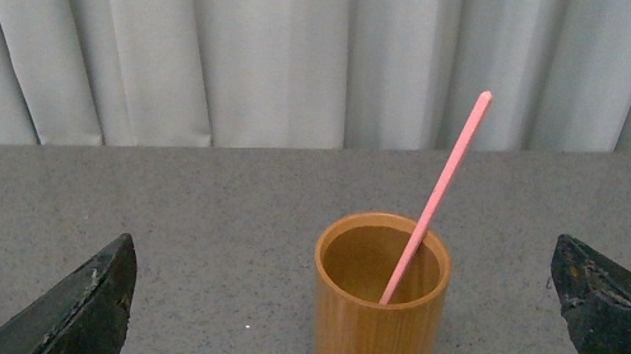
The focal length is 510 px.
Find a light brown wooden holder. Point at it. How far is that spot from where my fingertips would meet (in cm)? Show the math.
Where the fingertips would meet: at (332, 247), depth ≈ 10.0 cm
Light brown wooden holder: at (372, 346), depth ≈ 29.6 cm
Ahead = object depth − fingertip depth = 29.6 − 10.0 = 19.6 cm
Right of the fingertips ≈ 3.9 cm
Down from the fingertips ≈ 10.3 cm
Total distance = √(ahead² + right² + down²) = √(19.6² + 3.9² + 10.3²) = 22.5 cm
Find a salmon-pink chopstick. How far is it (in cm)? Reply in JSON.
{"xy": [486, 96], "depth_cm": 31.0}
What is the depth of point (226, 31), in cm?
60.3
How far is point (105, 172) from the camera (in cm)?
61.1
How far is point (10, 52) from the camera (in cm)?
58.7
